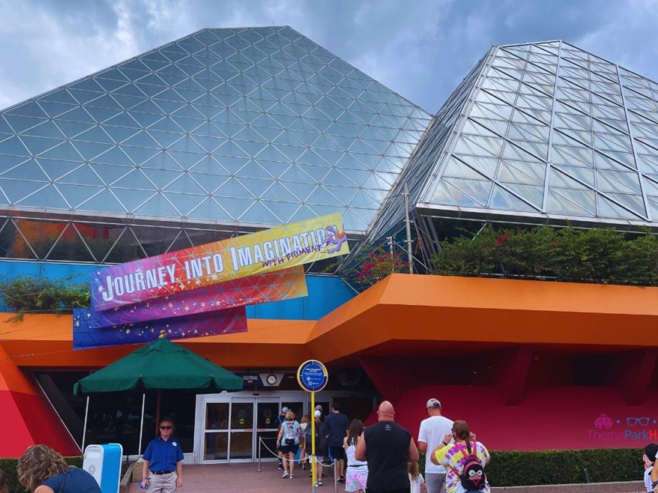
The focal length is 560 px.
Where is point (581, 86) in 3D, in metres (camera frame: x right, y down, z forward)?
(12.03, -7.62, 26.70)

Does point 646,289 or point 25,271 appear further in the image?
point 25,271

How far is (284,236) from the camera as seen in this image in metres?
15.7

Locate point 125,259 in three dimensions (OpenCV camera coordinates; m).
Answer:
(-7.48, 0.49, 20.47)

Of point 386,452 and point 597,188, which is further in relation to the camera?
point 597,188

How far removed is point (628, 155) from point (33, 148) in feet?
75.7

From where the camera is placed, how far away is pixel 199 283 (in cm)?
1594

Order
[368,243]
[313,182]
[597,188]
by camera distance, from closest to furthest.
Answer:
[597,188] < [368,243] < [313,182]

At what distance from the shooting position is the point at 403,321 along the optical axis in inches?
469

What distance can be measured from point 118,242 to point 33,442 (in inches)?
333

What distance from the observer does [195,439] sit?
18.6 meters

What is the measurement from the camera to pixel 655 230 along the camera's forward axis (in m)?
16.3

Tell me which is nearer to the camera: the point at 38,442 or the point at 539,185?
the point at 38,442

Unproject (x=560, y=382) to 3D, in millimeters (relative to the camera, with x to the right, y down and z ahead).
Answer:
(6639, 3898, 16062)

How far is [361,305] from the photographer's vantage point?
1315 centimetres

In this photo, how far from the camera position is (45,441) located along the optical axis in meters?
14.8

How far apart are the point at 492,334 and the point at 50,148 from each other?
19290mm

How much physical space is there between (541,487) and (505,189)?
8296 mm

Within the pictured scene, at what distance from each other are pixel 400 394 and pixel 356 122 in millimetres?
17701

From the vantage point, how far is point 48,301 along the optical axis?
16820 mm

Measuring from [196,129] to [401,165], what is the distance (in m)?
9.78

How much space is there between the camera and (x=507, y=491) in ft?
35.3

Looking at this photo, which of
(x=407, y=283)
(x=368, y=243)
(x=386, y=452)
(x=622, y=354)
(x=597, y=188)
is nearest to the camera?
(x=386, y=452)
